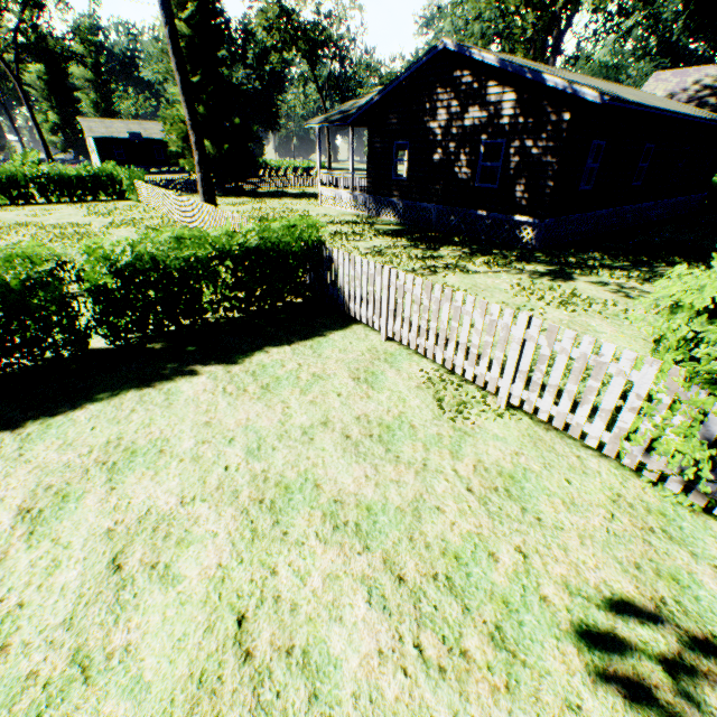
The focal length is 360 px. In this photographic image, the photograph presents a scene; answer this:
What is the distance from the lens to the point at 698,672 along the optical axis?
2.45m

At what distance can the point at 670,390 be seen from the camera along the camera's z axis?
11.0ft

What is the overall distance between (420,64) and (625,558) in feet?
57.3

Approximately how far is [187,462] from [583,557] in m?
4.05

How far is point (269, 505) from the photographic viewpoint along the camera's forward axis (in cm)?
357

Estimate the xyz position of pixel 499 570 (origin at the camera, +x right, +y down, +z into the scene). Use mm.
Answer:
(1192, 1800, 3039)

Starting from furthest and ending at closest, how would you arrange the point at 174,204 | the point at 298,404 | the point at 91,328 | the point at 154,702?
the point at 174,204 → the point at 91,328 → the point at 298,404 → the point at 154,702

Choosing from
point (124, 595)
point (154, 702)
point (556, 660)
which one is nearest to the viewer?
point (154, 702)

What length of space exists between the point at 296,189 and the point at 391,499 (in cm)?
3488

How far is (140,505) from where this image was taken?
3.55 m

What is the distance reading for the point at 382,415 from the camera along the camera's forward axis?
4.83m

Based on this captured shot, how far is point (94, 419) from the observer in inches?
184

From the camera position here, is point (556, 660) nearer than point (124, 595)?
Yes

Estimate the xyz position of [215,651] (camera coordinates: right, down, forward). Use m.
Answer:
(-1.01, 2.06, 2.52)

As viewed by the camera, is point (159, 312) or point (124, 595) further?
point (159, 312)

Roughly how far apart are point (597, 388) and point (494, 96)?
13.4 m

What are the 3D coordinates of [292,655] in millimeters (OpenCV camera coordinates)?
(-458, 2081, 2508)

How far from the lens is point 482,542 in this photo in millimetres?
3256

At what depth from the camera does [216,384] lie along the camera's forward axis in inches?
213

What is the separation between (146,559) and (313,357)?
12.1 feet

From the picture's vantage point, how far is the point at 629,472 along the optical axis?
4.01 meters

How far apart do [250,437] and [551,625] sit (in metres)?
3.43

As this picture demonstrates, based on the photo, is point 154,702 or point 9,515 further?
point 9,515
